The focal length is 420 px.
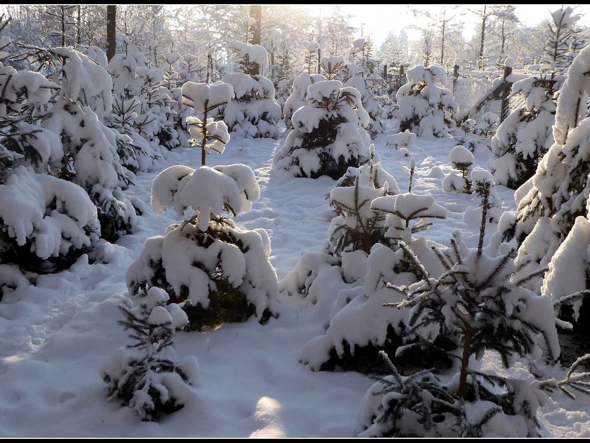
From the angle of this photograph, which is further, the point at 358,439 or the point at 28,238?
the point at 28,238

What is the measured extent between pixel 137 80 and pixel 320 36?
17.6m

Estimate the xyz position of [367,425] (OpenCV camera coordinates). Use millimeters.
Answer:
(372, 1047, 2156)

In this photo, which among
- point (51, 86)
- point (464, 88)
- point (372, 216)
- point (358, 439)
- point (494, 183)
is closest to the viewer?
point (358, 439)

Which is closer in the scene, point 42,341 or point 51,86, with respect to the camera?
point 42,341

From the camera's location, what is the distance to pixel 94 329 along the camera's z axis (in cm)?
359

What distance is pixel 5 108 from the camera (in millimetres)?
4668

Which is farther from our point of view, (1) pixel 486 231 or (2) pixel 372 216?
(1) pixel 486 231

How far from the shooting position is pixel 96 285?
4.43 meters

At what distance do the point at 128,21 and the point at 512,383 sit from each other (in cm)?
3449

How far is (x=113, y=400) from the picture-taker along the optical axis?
8.54 ft

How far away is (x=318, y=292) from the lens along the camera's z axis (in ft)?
12.1

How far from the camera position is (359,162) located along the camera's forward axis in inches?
355

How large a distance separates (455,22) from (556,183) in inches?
1448

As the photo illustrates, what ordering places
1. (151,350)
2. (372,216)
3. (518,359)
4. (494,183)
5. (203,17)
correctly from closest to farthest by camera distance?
1. (151,350)
2. (518,359)
3. (372,216)
4. (494,183)
5. (203,17)

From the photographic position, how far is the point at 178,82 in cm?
1767

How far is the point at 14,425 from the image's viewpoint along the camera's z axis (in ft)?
8.00

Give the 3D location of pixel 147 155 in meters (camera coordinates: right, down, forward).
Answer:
(-3.44, -1.54, 9.96)

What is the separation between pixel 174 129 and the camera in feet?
41.5

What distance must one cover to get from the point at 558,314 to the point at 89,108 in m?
5.63

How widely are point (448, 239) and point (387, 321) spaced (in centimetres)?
280

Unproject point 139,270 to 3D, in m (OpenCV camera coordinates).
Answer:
(-1.33, 0.42, 3.65)

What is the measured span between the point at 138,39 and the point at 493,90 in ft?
58.1
